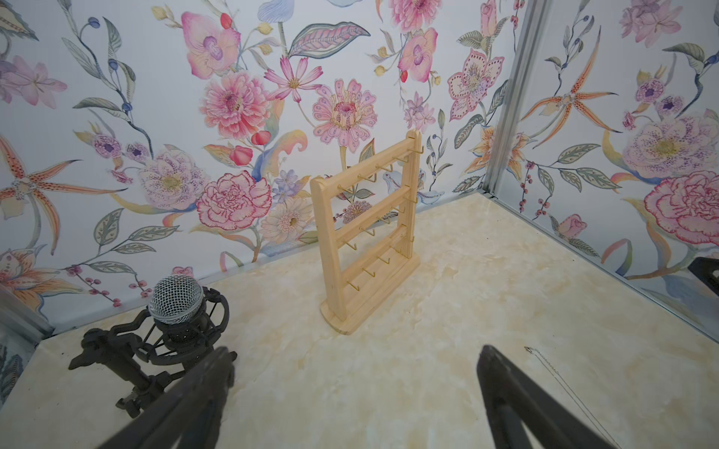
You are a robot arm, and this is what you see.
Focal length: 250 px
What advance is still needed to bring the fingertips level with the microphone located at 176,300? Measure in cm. around 14.2 centimeters
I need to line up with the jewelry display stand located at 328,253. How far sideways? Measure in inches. left by 1.7 inches
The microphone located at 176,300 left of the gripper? yes
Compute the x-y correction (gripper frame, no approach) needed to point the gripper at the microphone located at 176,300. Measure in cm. left by 19.2 centimeters / down by 10.7 centimeters
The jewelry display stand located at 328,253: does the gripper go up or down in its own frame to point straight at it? down
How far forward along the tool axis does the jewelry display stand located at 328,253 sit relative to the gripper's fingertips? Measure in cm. around 26.2 centimeters
